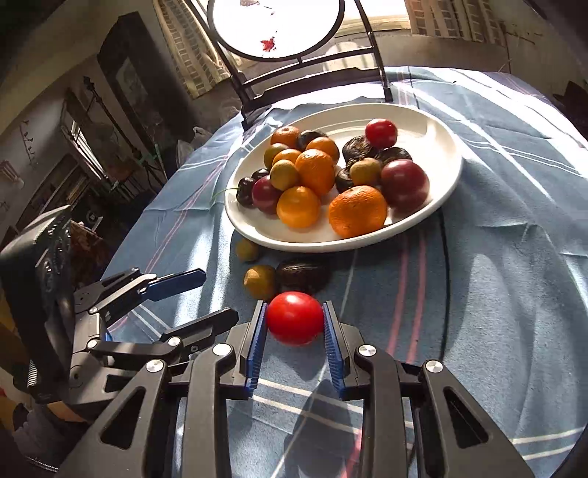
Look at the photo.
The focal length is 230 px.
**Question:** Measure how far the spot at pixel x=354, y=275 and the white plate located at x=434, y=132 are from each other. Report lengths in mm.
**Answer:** about 190 mm

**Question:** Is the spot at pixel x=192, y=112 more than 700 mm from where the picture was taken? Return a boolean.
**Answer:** true

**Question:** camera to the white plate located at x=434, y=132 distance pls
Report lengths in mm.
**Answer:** about 194 mm

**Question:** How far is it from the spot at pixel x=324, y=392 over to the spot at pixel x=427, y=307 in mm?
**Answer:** about 86 mm

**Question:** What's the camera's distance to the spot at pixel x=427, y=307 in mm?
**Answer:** about 128 mm

